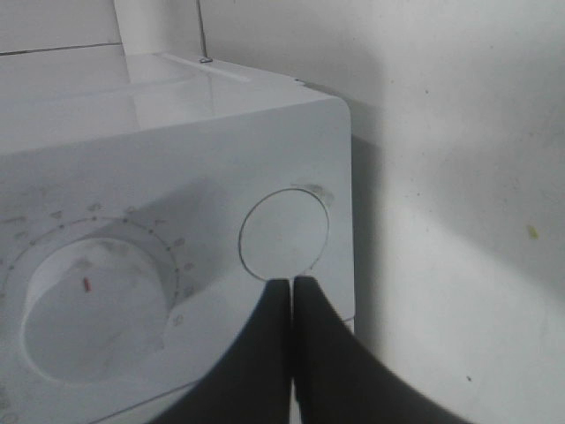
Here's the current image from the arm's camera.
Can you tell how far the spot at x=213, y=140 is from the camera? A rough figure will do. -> About 13 cm.
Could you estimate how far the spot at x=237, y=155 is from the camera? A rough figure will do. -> About 14 cm.
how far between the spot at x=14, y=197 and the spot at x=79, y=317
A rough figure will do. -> About 4 cm.
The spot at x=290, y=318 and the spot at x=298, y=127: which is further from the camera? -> The spot at x=298, y=127.
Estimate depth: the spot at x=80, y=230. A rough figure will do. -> About 13 cm.
